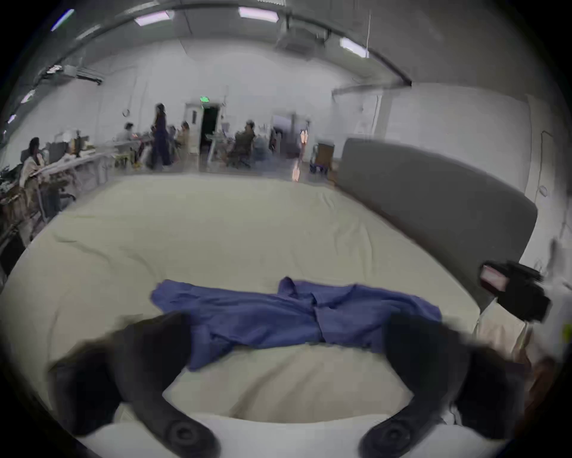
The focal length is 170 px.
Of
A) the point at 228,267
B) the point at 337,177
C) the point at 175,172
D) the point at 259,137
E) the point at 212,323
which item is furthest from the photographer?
the point at 259,137

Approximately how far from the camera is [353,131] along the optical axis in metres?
6.93

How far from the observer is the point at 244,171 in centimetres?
395.1

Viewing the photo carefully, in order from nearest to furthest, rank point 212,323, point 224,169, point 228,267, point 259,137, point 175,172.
1. point 212,323
2. point 228,267
3. point 175,172
4. point 224,169
5. point 259,137

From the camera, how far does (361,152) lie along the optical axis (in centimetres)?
113.0

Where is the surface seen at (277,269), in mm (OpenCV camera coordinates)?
(-22, 106, 437)

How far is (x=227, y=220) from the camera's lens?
61.6 centimetres

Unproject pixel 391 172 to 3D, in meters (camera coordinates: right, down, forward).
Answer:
(0.653, -0.356, 0.888)

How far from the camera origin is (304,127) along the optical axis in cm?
640.5

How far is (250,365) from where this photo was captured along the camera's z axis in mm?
215

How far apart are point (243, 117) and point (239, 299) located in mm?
7070

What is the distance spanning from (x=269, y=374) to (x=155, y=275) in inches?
12.97

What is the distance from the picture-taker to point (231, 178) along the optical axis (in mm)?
1195

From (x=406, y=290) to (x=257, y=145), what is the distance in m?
6.22

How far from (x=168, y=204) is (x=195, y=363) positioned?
0.68 meters

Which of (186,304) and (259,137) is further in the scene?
(259,137)

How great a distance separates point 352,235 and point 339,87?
8.37 metres

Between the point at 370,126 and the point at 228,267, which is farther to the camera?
the point at 370,126

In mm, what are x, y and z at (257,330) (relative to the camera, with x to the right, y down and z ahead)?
(-51, 177, 260)

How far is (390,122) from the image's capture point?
5.72 metres

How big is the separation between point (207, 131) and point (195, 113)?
2.982ft

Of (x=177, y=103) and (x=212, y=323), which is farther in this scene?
(x=177, y=103)

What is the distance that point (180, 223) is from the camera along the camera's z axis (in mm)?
533
